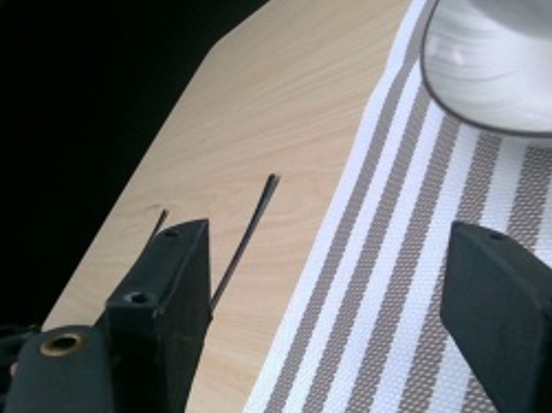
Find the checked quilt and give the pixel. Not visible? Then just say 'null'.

null

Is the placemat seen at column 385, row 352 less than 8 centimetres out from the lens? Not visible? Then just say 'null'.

No.

